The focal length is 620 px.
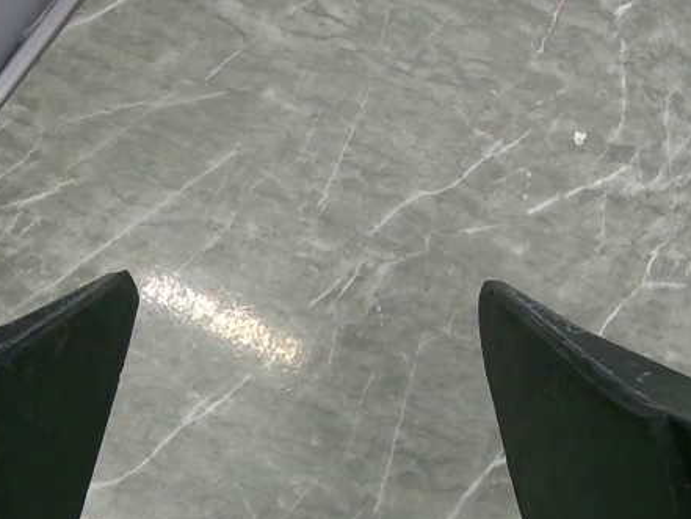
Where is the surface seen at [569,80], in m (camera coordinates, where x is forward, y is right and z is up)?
(0.416, 0.154, 0.123)

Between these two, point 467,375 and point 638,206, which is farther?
point 638,206

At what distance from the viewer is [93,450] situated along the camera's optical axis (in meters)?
0.127

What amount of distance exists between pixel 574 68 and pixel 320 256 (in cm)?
22.6

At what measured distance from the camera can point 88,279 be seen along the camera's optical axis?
0.331m

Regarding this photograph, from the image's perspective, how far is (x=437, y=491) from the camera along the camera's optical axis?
0.336 metres

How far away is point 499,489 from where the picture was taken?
34.2 cm

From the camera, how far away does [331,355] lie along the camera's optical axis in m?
0.344

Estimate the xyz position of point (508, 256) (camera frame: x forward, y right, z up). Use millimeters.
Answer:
(376, 99, 2)

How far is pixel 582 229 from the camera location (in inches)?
15.33

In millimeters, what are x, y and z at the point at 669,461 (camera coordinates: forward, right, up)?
(68, 35, -22)

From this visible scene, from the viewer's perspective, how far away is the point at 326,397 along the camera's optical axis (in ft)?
1.109

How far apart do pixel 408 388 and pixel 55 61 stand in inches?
11.16

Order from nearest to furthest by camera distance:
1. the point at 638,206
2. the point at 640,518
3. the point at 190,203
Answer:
the point at 640,518, the point at 190,203, the point at 638,206

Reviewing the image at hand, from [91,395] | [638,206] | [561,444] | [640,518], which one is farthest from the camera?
[638,206]

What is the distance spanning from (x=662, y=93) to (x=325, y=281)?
0.277 m

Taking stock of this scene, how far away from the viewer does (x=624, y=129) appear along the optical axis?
0.414 m

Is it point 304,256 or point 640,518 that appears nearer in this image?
point 640,518

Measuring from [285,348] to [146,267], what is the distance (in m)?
0.089

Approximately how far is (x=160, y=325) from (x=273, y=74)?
0.553 feet

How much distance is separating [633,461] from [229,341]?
27.9 cm

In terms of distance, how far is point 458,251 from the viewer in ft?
1.219

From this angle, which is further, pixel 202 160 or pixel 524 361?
pixel 202 160
